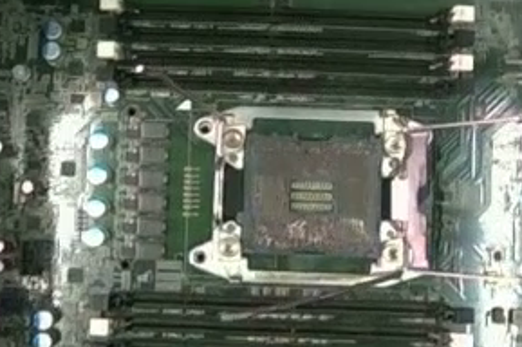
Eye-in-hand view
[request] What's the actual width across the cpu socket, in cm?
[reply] About 8.7 centimeters
